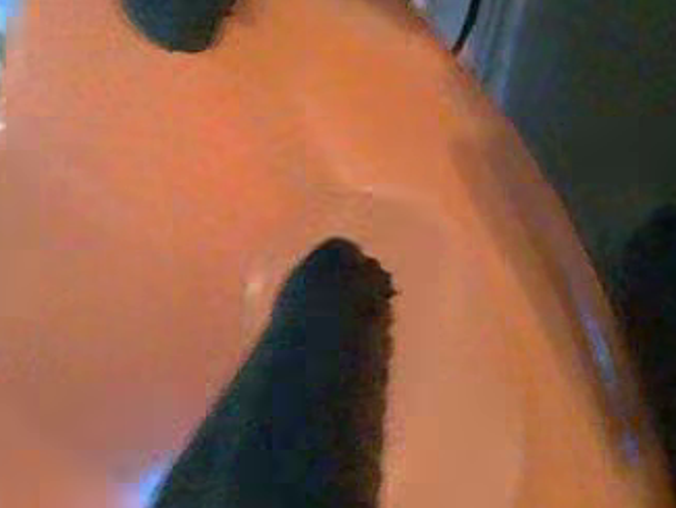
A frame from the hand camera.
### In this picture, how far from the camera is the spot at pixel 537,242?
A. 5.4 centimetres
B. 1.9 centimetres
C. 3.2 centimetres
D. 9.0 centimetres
D

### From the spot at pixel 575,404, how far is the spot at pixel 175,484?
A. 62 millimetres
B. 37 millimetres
B

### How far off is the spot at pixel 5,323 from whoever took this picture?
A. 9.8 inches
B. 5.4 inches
A

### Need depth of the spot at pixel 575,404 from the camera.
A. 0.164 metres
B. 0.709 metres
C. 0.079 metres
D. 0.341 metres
C

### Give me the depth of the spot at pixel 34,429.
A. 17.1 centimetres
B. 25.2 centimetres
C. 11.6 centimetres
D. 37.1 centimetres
B

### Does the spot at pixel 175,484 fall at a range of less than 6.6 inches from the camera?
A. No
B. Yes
B

